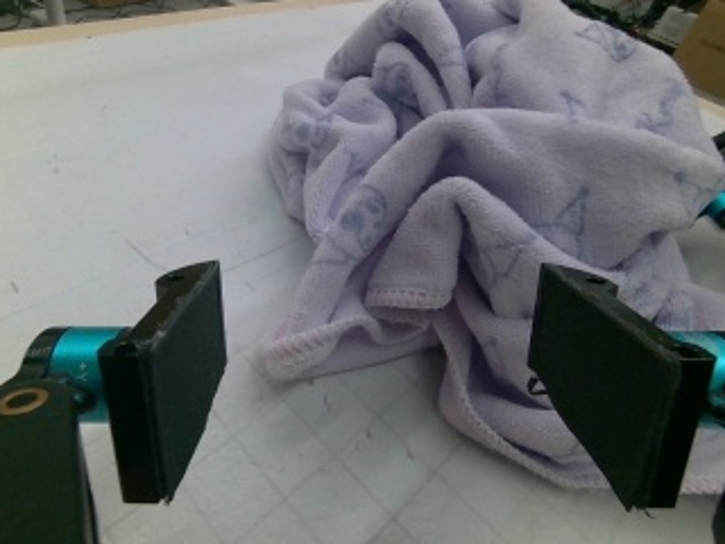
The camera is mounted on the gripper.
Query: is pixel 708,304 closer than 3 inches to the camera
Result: no
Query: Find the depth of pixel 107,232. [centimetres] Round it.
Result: I'd estimate 19 centimetres.
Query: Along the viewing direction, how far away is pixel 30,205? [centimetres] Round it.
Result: Roughly 19 centimetres from the viewpoint.
